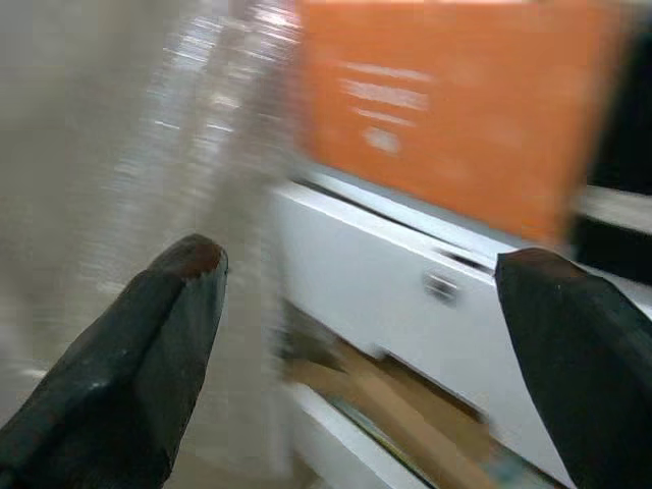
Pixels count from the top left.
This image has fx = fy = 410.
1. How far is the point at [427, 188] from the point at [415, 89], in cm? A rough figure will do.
7 centimetres
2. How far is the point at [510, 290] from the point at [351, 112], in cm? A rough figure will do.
24 centimetres
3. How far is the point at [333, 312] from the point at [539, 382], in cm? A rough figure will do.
32 centimetres
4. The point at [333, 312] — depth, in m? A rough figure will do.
0.40 metres
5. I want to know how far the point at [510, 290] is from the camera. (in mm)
94 millimetres
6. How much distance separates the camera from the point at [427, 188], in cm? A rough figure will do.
30 centimetres
